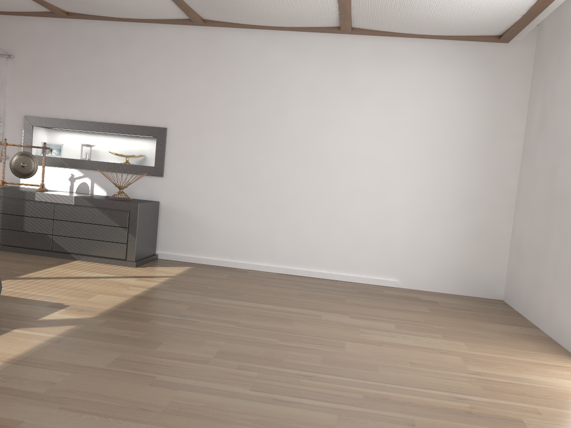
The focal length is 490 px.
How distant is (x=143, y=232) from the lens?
188 inches

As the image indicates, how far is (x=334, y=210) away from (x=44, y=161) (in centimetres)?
298

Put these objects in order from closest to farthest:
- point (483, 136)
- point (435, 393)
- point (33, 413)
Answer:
point (33, 413)
point (435, 393)
point (483, 136)

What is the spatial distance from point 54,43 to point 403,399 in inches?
196

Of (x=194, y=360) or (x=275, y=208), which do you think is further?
(x=275, y=208)

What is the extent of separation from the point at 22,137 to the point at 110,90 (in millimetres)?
1131

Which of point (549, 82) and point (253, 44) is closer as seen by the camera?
point (549, 82)

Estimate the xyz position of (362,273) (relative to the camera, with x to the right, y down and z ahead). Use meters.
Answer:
(0.77, 0.60, 4.94)

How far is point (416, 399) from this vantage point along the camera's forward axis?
2.31 meters

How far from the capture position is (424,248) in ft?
15.9

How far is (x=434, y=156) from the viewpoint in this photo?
4774 millimetres

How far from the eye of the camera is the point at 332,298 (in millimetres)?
4167

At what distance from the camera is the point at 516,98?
4642mm

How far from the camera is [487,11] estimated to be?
12.0 ft

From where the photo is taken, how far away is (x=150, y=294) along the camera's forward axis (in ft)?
12.3

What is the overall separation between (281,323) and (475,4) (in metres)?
2.64

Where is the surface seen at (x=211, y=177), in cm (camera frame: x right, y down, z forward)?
(-76, -38, 509)

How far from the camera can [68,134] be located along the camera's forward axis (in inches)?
218

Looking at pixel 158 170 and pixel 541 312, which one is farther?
pixel 158 170

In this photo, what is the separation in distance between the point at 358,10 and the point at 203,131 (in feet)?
6.48

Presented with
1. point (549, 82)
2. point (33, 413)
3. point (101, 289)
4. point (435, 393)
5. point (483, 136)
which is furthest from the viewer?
point (483, 136)

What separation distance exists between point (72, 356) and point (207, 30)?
11.9ft

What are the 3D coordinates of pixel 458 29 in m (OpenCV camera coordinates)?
(1.45, -1.55, 4.13)
